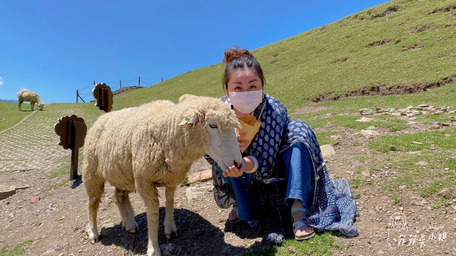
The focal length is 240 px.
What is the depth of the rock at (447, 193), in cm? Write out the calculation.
Edge pixels: (440, 193), (452, 193)
Actual size: about 14.3 cm
Apparent size = 452 - 440 = 12 px
Distance from the camera = focal length * actual size / apparent size = 240 * 14.3 / 12 = 286.0 cm
